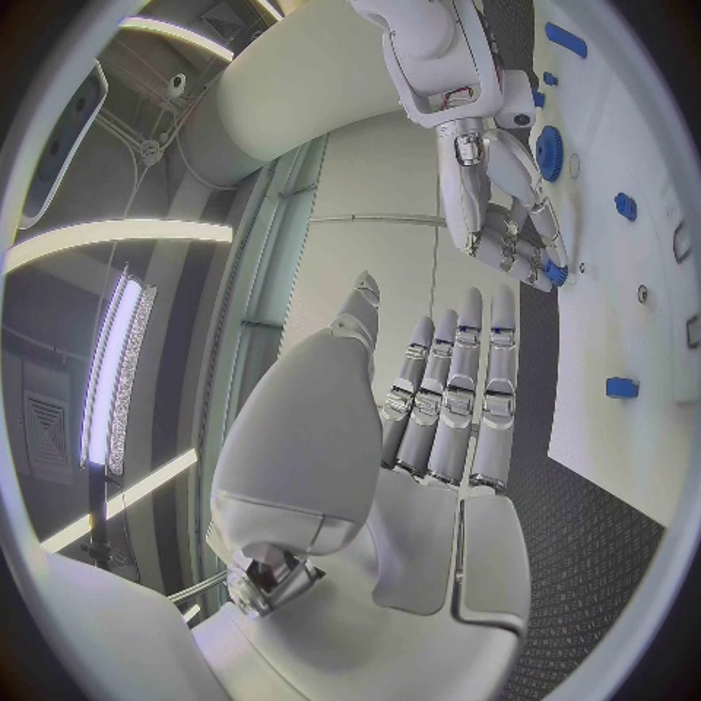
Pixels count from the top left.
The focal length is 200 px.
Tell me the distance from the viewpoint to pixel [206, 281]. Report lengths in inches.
56.2 in
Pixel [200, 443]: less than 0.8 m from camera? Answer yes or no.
no
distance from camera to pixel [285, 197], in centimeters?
164.3 cm
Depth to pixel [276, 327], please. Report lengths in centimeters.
152.6 cm
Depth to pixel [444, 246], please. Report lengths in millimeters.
843 mm
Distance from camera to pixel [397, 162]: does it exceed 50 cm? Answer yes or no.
yes
